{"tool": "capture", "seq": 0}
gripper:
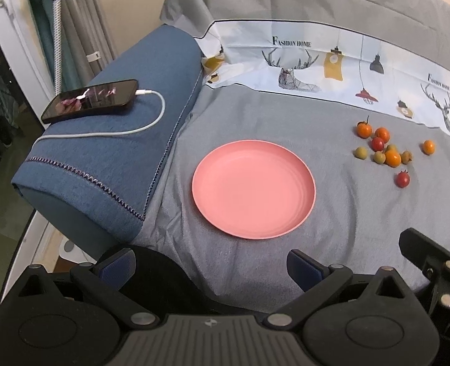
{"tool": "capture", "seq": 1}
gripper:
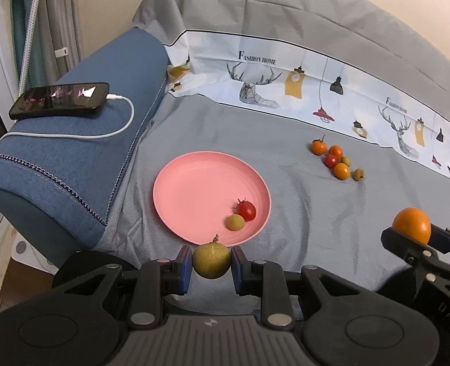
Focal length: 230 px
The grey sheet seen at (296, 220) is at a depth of 409 millimetres.
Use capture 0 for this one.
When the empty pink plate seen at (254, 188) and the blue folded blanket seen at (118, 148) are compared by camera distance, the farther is the empty pink plate.
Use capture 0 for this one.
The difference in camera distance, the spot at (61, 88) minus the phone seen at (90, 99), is 277 millimetres.
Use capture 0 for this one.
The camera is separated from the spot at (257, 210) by 361 millimetres.
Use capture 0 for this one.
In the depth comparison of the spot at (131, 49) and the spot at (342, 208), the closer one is the spot at (342, 208).
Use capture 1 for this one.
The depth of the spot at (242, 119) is 592 millimetres.
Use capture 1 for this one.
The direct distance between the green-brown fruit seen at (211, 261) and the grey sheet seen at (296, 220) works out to 312 millimetres.
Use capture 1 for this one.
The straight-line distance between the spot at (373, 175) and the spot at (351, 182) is 109 millimetres.
